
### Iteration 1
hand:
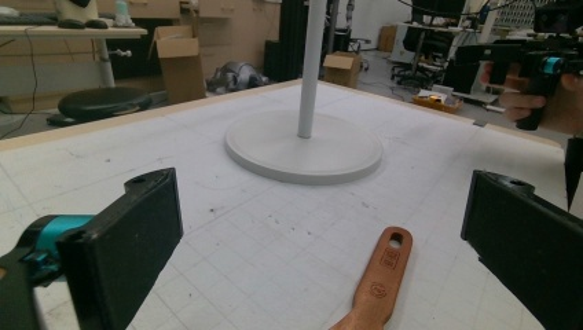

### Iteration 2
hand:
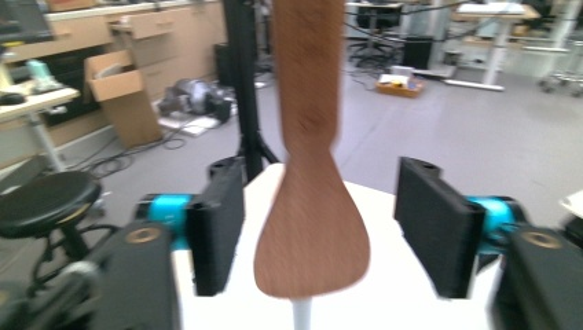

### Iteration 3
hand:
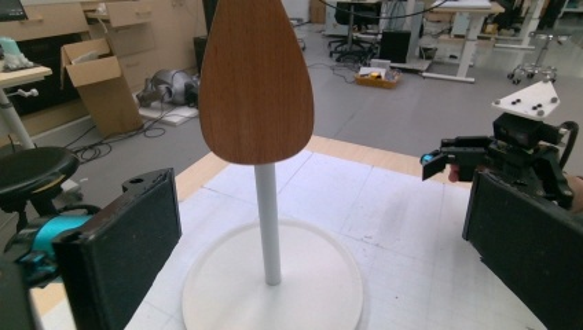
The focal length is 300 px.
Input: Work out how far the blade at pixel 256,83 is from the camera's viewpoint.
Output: Relative to the camera, the blade at pixel 256,83 sits at a depth of 20.5 centimetres.
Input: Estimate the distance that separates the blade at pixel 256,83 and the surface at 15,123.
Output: The straight-line distance between the blade at pixel 256,83 and the surface at 15,123 is 185.4 centimetres.
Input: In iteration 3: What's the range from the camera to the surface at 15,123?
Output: The camera is separated from the surface at 15,123 by 147.1 centimetres.
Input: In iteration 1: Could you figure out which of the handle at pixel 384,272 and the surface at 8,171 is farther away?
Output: Seen from the camera, of the handle at pixel 384,272 and the surface at 8,171 the further one is the surface at 8,171.
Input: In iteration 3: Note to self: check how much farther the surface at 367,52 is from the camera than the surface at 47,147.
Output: Subtracting the depth of the surface at 47,147 from that of the surface at 367,52 gives 272.1 centimetres.
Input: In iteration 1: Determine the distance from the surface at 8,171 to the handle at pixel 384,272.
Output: The direct distance between the surface at 8,171 and the handle at pixel 384,272 works out to 36.7 centimetres.
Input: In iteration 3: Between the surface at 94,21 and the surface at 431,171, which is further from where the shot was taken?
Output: For the surface at 431,171 versus the surface at 94,21, the deeper object is the surface at 94,21.
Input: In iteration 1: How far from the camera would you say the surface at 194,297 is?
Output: The camera sees the surface at 194,297 at a depth of 19.1 centimetres.
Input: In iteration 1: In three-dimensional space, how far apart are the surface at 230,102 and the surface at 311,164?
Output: In the real scene, the surface at 230,102 and the surface at 311,164 are separated by 27.3 centimetres, point to point.
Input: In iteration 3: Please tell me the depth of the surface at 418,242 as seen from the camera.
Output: From where the picture was taken, the surface at 418,242 is about 41.3 centimetres away.
